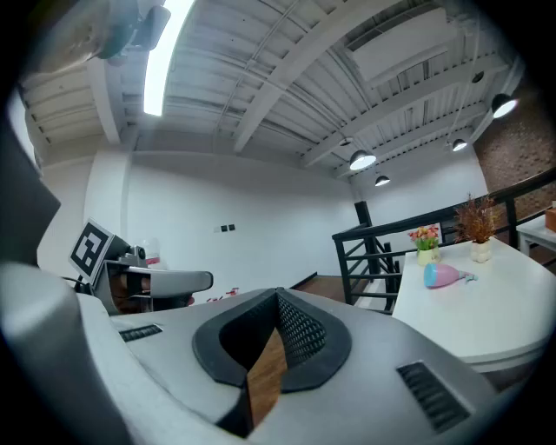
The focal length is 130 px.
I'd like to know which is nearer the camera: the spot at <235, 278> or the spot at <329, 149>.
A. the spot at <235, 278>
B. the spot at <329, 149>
A. the spot at <235, 278>

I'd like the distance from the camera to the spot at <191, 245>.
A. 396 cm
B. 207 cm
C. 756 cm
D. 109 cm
B. 207 cm

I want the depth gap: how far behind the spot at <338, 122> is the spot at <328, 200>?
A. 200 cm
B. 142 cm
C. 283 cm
A. 200 cm

